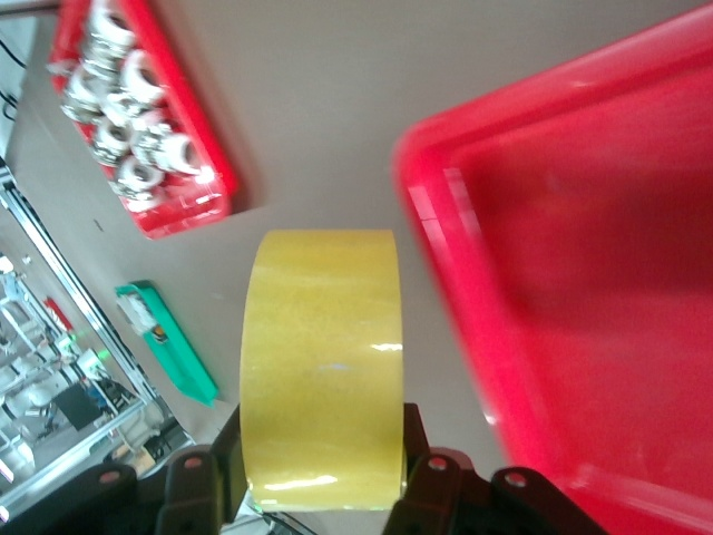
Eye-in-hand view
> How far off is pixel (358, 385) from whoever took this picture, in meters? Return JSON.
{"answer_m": 0.128}
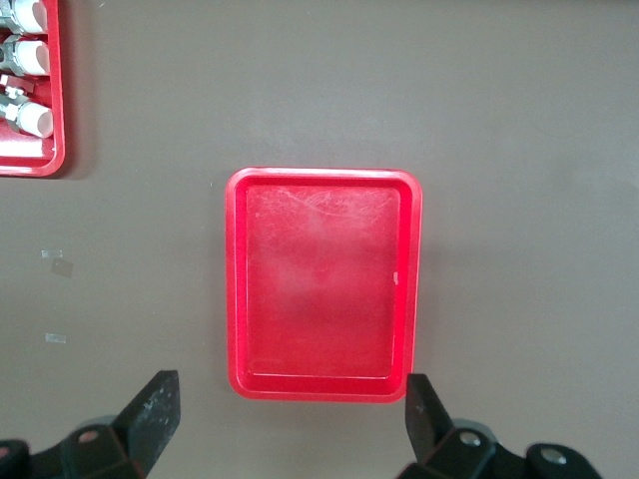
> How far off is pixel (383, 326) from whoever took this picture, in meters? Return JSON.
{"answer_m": 0.572}
